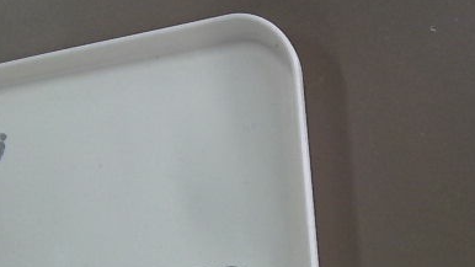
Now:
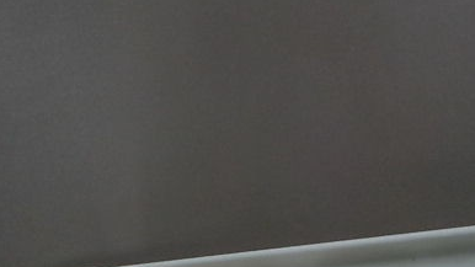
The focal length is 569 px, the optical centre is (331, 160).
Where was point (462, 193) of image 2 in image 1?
[197, 3]
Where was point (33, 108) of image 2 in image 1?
out of view
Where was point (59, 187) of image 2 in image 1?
out of view
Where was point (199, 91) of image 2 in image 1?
out of view
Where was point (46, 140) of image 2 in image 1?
out of view
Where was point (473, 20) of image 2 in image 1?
out of view
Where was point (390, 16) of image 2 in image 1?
out of view
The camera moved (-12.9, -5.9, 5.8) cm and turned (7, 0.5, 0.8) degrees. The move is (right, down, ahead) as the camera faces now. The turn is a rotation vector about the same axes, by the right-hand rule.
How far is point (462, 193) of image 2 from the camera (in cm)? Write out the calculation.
Match in image 1: (197, 3)
Lens distortion: small
With the camera's turn undone = (197, 3) rotated by (-7, -0.5, -0.8) degrees = (194, 77)
Disparity in x = 194 − 462 = -268 px
Pixels from centre = 194 − 331 = -137 px
Depth = (focal length × move right − pixels from centre × move ahead) / disparity = (569 × (-12.9) − (-137) × 5.8) / (-268) = (-7340.1 − (-794.6)) / (-268) = -6545.5 / (-268) = 24.4 cm
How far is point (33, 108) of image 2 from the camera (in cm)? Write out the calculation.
Match in image 1: out of view, so can't triangulate
Depth by eye ≈ 33.1 cm
